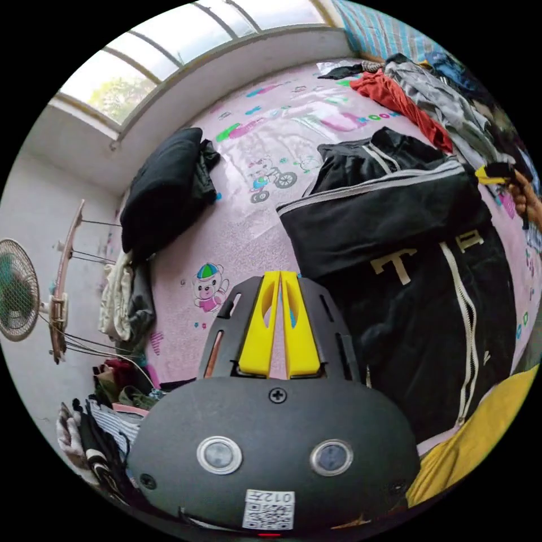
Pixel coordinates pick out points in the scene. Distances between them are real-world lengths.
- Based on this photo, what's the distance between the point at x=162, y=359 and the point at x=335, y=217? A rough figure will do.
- 642 mm
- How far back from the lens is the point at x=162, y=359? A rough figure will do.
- 418 mm
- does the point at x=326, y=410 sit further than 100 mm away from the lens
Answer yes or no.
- No
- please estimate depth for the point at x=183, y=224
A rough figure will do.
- 458 mm
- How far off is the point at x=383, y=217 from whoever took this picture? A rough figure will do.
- 210 mm
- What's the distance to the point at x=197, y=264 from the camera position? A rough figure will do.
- 418 mm
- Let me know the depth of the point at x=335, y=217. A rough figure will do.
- 246 mm
